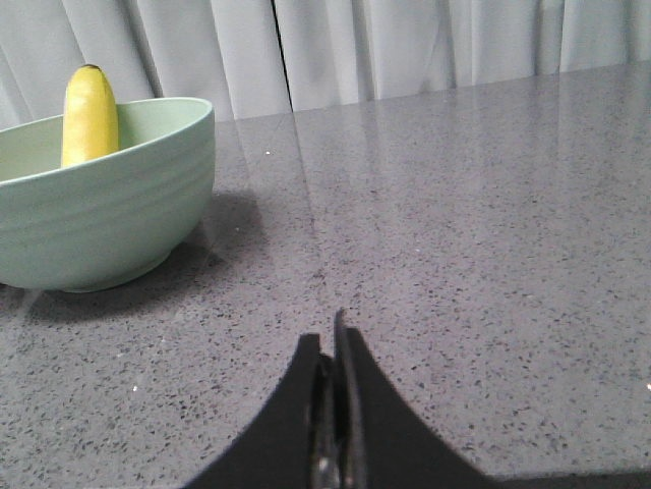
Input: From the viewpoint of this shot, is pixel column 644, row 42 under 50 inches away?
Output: Yes
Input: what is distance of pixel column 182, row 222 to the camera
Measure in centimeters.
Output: The estimated depth of pixel column 182, row 222 from the camera is 32.6 centimeters.
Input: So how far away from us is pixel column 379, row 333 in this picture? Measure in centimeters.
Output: Relative to the camera, pixel column 379, row 333 sits at a depth of 25.5 centimeters.
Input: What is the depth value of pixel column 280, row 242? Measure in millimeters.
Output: Pixel column 280, row 242 appears at a camera distance of 366 millimeters.
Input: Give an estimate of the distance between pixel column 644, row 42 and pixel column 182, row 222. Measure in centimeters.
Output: As the crow flies, pixel column 644, row 42 to pixel column 182, row 222 is 69.5 centimeters.
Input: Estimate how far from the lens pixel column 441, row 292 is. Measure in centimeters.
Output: Looking through the camera, pixel column 441, row 292 is about 27.8 centimeters away.
